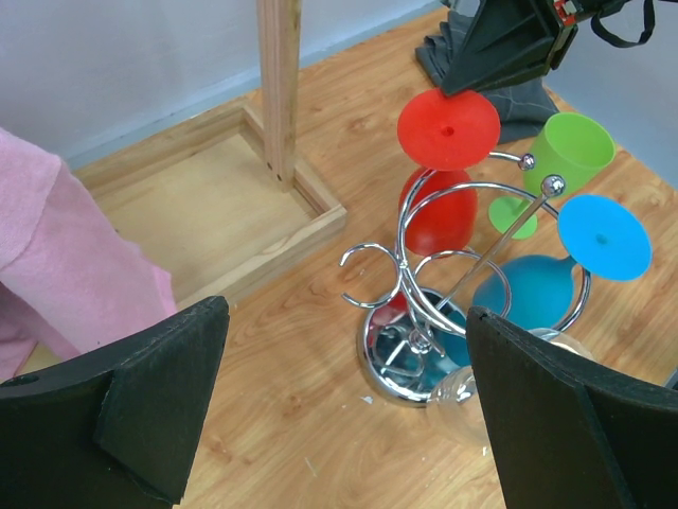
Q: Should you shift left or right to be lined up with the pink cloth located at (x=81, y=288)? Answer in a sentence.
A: Compared with the jaws, the pink cloth located at (x=81, y=288) is off to the left.
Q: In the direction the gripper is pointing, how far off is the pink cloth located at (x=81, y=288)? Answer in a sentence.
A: The forward offset of the pink cloth located at (x=81, y=288) from the gripper's fingertips along the approach axis is 2.8 cm.
